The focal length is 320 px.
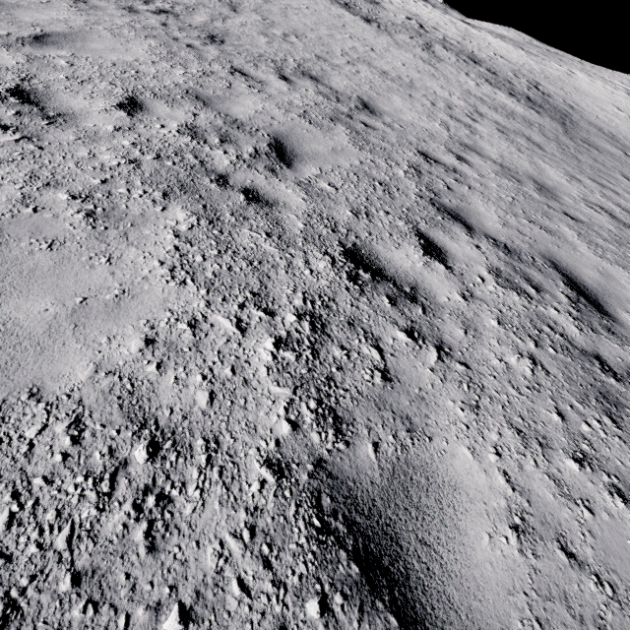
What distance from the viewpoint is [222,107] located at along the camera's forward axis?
15.6 ft

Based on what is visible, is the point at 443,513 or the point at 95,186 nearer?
the point at 443,513

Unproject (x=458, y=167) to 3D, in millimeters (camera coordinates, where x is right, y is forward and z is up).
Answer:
(2687, 5910, 2761)

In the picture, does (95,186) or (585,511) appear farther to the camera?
(95,186)

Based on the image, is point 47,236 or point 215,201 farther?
point 215,201

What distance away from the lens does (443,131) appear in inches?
295

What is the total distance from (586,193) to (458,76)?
8.79 meters

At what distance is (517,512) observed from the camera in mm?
1706

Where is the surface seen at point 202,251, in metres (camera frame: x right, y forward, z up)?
(-0.89, 2.48, 0.50)

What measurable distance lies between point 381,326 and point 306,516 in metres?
1.41

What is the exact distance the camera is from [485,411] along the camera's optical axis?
6.98 ft

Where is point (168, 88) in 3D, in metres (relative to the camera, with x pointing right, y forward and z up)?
(-2.19, 4.71, 3.40)

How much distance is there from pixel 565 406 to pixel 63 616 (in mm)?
3038

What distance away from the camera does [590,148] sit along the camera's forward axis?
11.2 m

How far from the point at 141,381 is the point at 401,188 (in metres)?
4.11

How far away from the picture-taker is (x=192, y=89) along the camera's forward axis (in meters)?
4.95

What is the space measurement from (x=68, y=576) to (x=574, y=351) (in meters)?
3.75

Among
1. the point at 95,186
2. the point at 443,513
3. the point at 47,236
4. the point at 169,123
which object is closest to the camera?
the point at 443,513

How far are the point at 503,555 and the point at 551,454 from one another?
82 cm

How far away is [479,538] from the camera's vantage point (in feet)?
5.13

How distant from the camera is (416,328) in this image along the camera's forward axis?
2535 mm

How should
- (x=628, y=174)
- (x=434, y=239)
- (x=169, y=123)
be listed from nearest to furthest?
(x=434, y=239) < (x=169, y=123) < (x=628, y=174)

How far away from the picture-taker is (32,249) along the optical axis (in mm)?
2055
